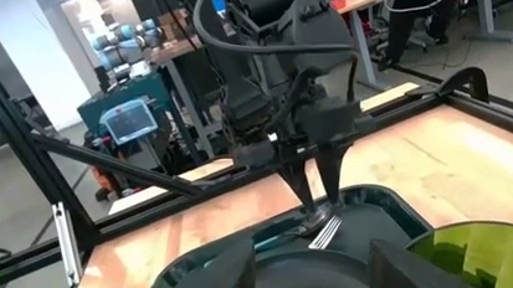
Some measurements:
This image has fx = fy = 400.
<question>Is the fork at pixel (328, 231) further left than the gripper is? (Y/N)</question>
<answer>N.</answer>
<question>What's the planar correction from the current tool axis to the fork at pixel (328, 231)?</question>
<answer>Right 6.2 cm and down 17.8 cm.</answer>
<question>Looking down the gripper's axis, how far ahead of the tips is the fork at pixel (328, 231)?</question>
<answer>~35.6 cm.</answer>
